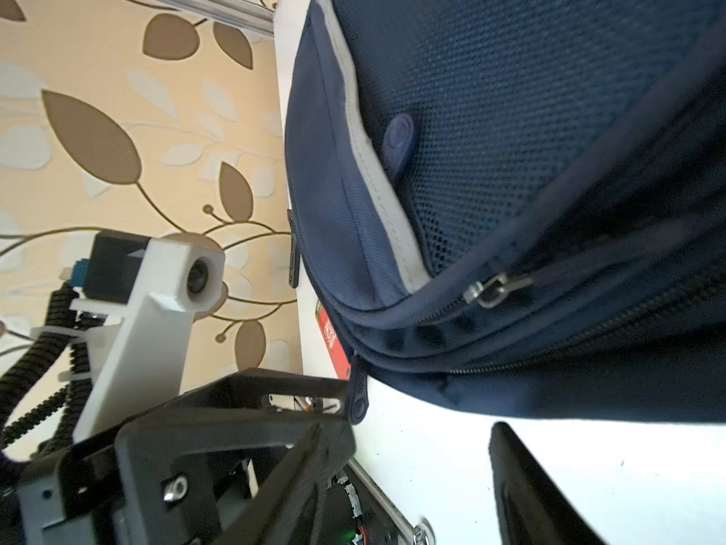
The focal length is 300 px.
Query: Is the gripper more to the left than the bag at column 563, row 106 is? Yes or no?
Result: Yes.
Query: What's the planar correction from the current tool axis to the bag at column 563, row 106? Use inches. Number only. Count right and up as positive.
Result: 1.4, 3.4
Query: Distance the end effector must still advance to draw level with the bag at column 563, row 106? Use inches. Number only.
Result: 0.4
